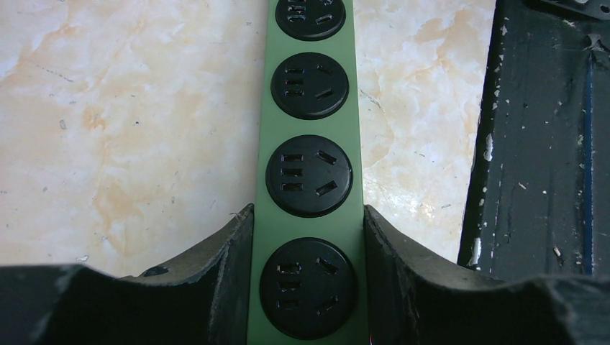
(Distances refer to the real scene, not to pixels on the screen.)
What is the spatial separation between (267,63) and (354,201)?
8.0cm

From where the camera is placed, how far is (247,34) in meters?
0.19

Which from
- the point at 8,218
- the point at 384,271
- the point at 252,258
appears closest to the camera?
the point at 384,271

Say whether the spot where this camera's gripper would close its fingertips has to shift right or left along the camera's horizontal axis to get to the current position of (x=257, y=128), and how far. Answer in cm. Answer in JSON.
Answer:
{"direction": "left", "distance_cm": 2.9}

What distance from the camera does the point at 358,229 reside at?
125 mm

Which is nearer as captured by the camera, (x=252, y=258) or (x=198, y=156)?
(x=252, y=258)

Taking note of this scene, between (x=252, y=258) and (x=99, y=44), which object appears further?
(x=99, y=44)

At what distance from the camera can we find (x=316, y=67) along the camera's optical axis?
5.84 inches

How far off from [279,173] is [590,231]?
7.04 inches

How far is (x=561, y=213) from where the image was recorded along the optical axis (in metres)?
0.18

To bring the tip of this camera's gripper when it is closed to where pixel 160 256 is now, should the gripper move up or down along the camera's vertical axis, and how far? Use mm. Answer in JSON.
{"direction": "down", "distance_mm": 21}

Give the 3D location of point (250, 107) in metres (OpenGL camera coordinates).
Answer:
(-0.034, 0.037, -0.177)

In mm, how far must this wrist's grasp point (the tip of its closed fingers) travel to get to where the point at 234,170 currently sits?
47

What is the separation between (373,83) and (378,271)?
127 mm

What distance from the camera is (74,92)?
0.547 feet

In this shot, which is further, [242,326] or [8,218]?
[8,218]

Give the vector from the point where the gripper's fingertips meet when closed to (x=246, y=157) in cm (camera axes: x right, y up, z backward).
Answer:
(-3.4, 2.7, -1.8)

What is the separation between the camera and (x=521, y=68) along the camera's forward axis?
207 millimetres

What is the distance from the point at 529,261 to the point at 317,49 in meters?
0.16

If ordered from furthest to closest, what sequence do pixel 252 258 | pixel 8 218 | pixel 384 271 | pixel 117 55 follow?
1. pixel 117 55
2. pixel 8 218
3. pixel 252 258
4. pixel 384 271

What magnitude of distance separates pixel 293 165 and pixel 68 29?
0.16 meters

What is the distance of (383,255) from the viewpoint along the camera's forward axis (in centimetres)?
9.3

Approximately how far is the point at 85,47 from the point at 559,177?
0.29 m

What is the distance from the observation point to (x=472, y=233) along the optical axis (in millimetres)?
169

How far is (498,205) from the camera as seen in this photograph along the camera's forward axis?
0.17 metres

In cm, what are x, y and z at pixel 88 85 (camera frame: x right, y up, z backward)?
(-12.1, 4.8, -16.9)

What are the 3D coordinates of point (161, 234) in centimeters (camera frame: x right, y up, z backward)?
(-7.2, -3.0, -15.0)
